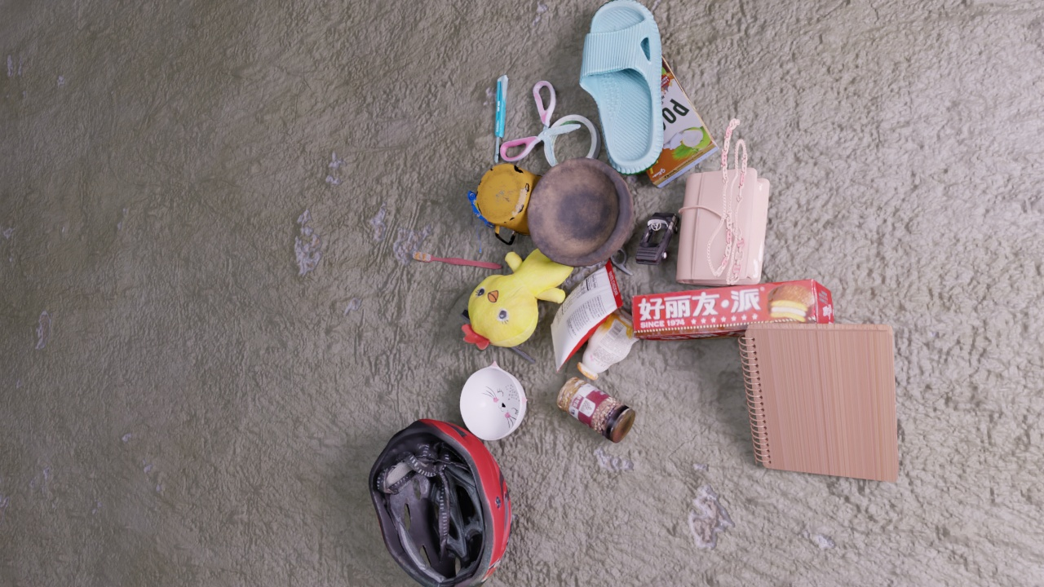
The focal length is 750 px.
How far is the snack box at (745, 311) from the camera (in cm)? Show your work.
Edges: (632, 320), (832, 302)
Physical size across the view ≈ 26.4 cm
Apparent size = √((832 - 632)² + (320 - 302)²) = 201 px
Distance from the camera = focal length · physical size / apparent size = 750 · 26.4 / 201 = 98.5 cm
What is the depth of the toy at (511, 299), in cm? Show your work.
Edges: (548, 257), (468, 343)
Physical size across the view ≈ 18.4 cm
Apparent size = √((548 - 468)² + (343 - 257)²) = 117 px
Distance from the camera = focal length · physical size / apparent size = 750 · 18.4 / 117 = 117.9 cm
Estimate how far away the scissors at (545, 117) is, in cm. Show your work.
Edges: (550, 82), (504, 161)
Physical size across the view ≈ 14.7 cm
Apparent size = √((550 - 504)² + (161 - 82)²) = 91 px
Distance from the camera = focal length · physical size / apparent size = 750 · 14.7 / 91 = 121.2 cm
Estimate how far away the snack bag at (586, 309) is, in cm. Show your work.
Edges: (609, 260), (557, 369)
Physical size across the view ≈ 17.9 cm
Apparent size = √((609 - 557)² + (369 - 260)²) = 121 px
Distance from the camera = focal length · physical size / apparent size = 750 · 17.9 / 121 = 111.0 cm
